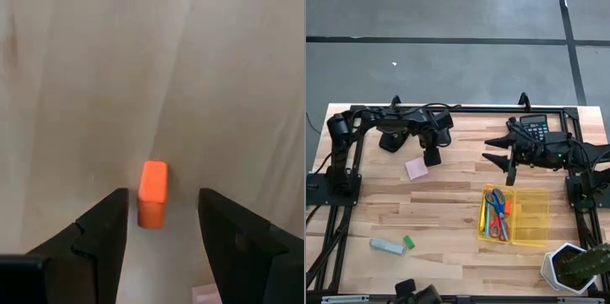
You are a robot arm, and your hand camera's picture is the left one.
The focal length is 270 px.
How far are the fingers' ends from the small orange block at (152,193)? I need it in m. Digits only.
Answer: 0.013
